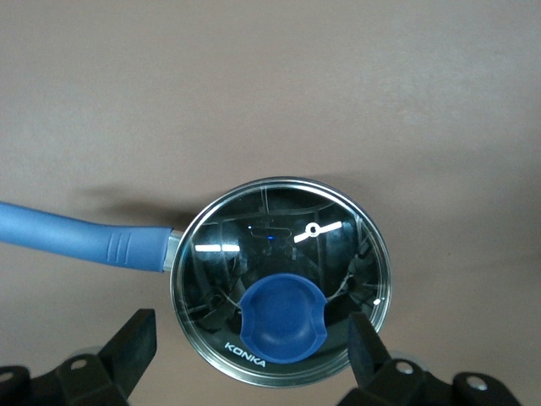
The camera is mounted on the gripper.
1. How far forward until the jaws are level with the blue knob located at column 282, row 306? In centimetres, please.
4.5 cm
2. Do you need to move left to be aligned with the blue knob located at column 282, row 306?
No
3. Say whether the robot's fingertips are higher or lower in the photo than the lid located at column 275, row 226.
Lower
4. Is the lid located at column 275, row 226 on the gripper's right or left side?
Right
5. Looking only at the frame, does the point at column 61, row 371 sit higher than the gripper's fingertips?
No
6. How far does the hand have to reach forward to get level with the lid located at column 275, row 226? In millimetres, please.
100 mm
